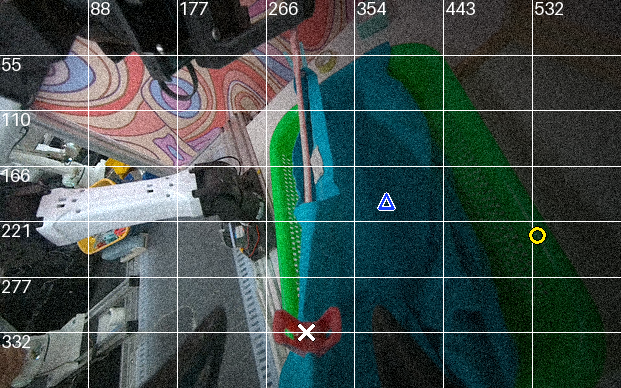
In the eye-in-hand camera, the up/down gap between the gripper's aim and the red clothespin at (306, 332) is 2.9 cm down.
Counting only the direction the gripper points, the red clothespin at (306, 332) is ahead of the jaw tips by 1.3 cm.
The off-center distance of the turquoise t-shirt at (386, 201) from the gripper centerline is 10.8 cm to the right.
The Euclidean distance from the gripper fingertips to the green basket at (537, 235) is 20.8 cm.
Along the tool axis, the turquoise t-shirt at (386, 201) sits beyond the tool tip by 19.2 cm.
